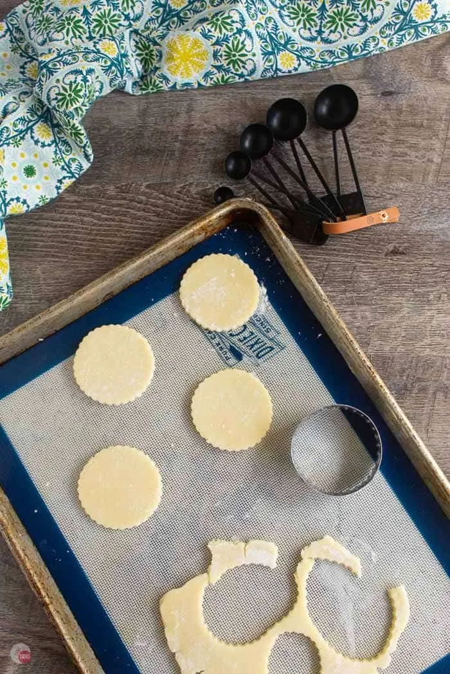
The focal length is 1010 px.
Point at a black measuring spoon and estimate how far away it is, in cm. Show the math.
Position in the image: (335, 120)
Edges: (331, 85), (359, 211)
Apparent size = sqrt((359 - 331)^2 + (211 - 85)^2) = 129 px
Real size: about 11.7 cm
Distance = focal length * real size / apparent size = 1010 * 11.7 / 129 = 91.6 cm
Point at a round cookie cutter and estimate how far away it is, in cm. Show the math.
Position in the image: (337, 449)
Edges: (303, 480), (371, 419)
Apparent size = sqrt((371 - 303)^2 + (480 - 419)^2) = 91 px
Real size: about 7.9 cm
Distance = focal length * real size / apparent size = 1010 * 7.9 / 91 = 87.7 cm
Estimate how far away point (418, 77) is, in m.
0.937
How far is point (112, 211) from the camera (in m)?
0.930
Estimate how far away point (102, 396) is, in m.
0.882
